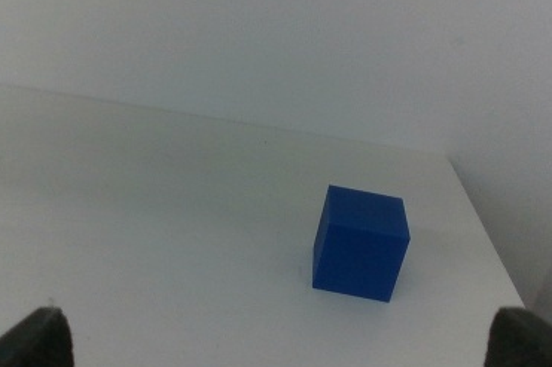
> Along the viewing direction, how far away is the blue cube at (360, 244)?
15.8 in
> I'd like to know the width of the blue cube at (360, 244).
2.1 in
